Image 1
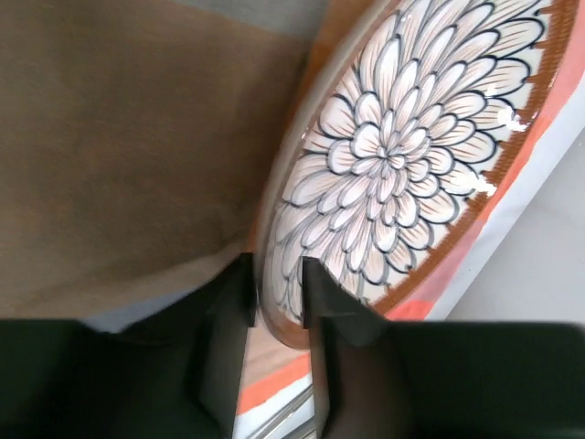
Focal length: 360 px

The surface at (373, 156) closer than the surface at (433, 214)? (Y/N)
Y
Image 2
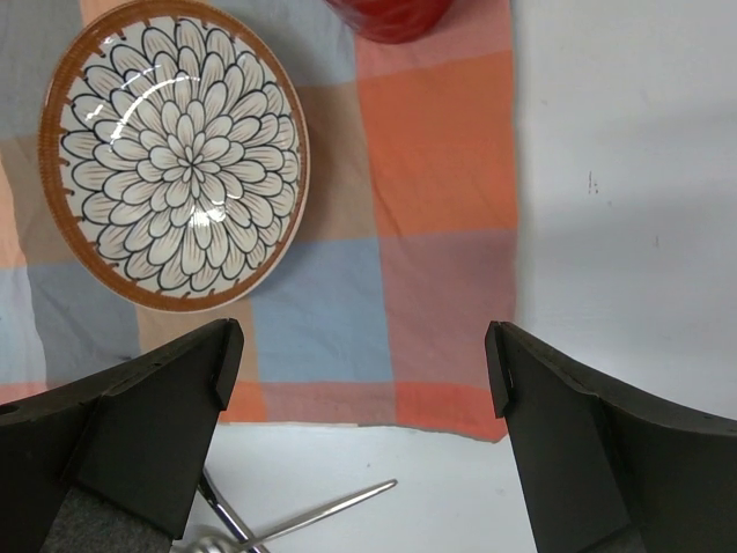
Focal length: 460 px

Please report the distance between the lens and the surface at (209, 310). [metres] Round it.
0.35 m
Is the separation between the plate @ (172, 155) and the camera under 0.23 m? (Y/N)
N
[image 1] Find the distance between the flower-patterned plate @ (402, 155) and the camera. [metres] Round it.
0.20 m
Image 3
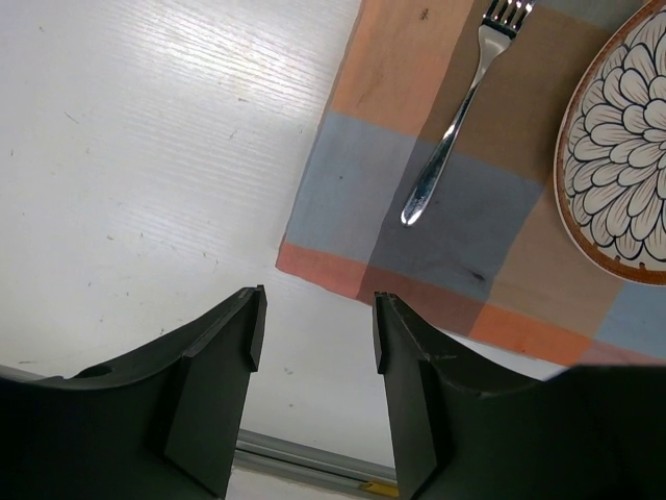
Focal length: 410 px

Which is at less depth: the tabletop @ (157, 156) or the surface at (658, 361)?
the tabletop @ (157, 156)
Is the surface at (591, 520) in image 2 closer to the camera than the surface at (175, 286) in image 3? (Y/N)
Y
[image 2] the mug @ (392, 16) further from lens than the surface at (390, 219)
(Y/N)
N
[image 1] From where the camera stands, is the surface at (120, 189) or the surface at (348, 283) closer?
the surface at (120, 189)
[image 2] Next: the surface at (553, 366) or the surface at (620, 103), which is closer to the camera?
the surface at (553, 366)
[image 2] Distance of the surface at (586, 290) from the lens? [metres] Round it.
0.29 m
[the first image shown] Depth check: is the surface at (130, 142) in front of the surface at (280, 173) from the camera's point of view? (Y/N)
Y
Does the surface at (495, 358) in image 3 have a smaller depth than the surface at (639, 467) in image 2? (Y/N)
N
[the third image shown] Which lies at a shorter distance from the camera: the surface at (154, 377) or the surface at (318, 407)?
the surface at (154, 377)
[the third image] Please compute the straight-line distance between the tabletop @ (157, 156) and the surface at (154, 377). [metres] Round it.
0.27 m
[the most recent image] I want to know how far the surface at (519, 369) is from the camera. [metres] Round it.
0.37 m
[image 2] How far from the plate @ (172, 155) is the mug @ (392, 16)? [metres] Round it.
0.19 m
